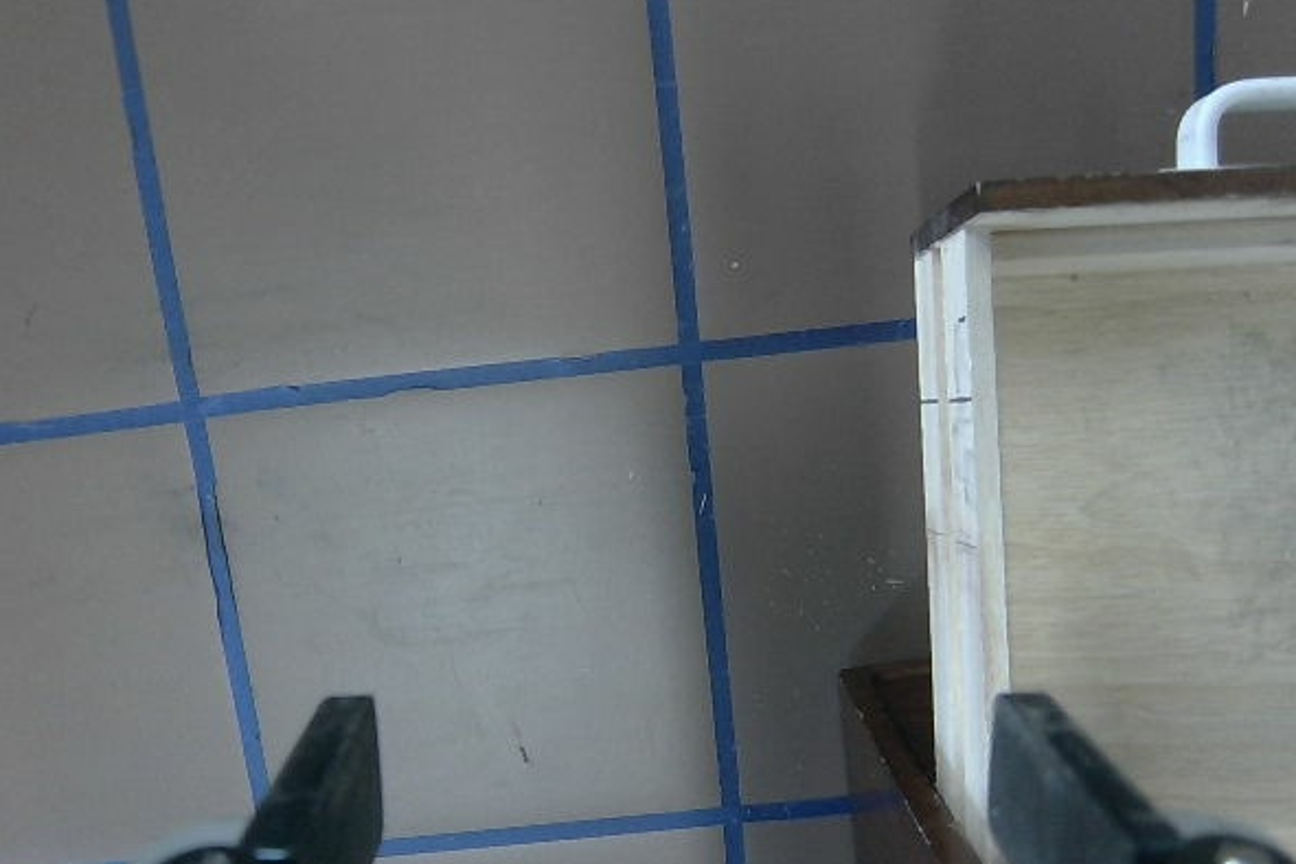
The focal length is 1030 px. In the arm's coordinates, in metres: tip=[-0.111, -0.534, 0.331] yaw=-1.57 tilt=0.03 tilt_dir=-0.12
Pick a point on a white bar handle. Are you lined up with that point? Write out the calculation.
White bar handle: at (1255, 95)
Where the gripper would land: (649, 419)
Error right in the picture ≈ 0.195 m
Error up in the picture ≈ 0.121 m
Picture right, in the arm's axes = (cos(yaw), sin(yaw)) = (cos(-1.57), sin(-1.57)) = (0.001, -1.000)
Picture up, in the arm's axes = (-sin(yaw), cos(yaw)) = (1.000, 0.001)
Move = error right * picture right + error up * picture up = 0.195 * (0.001, -1.000) + 0.121 * (1.000, 0.001) = (0.121, -0.195) m
Target = tip + move = (-0.111, -0.534) + (0.121, -0.195) = (0.010, -0.729) m
Distance to move = sqrt(0.121^2 + (-0.195)^2) = 0.229 m
Lined up (within 0.02 m)? 0.229 >= 0.02, so no
